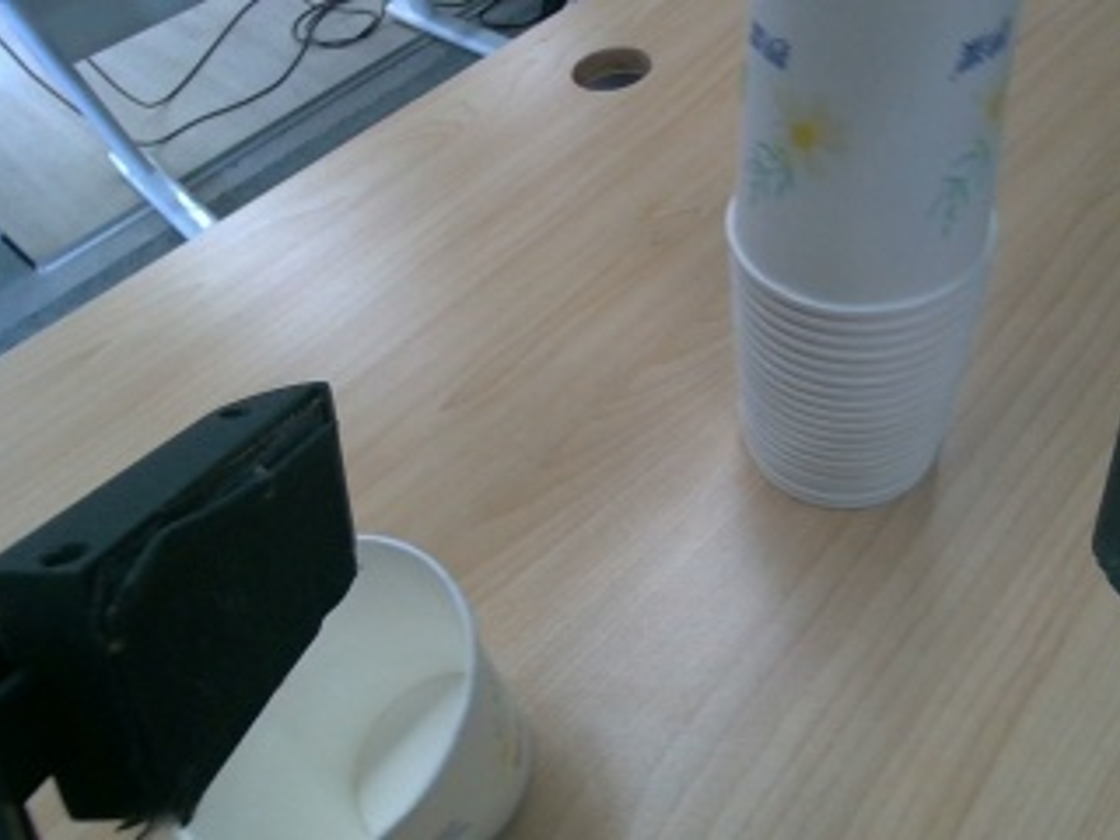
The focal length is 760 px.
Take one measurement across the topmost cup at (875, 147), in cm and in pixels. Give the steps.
Physical size ≈ 5.6 cm
Edge pixels: (744, 138), (995, 157)
Size in the image = sqrt((995 - 744)^2 + (157 - 138)^2) = 252 px
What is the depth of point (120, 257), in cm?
140.5
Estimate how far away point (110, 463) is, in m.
0.318
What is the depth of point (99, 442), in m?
0.326
